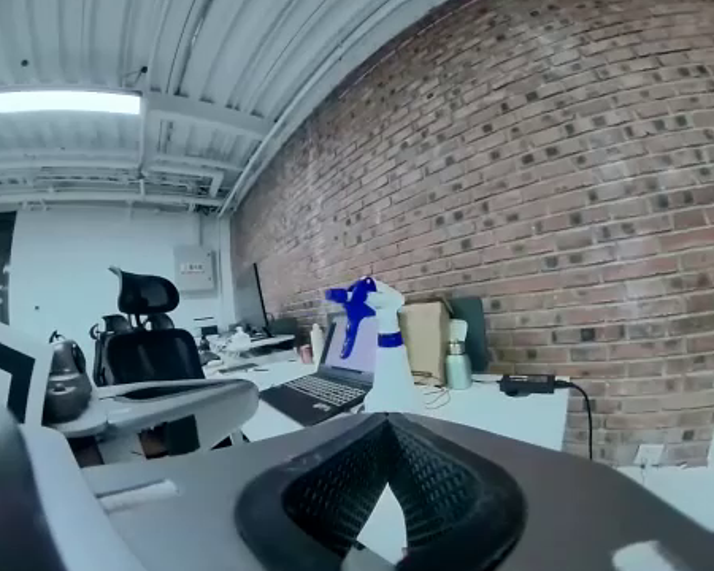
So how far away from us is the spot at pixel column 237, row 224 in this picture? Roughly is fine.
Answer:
272 centimetres from the camera.
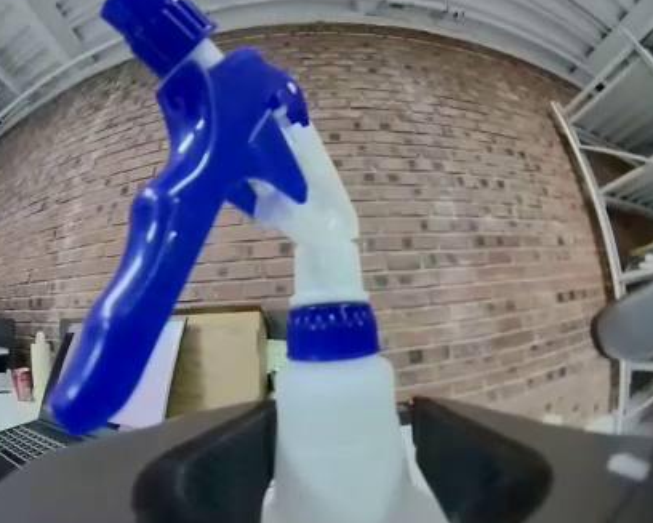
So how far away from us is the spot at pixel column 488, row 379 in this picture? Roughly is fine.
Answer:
61 centimetres from the camera.
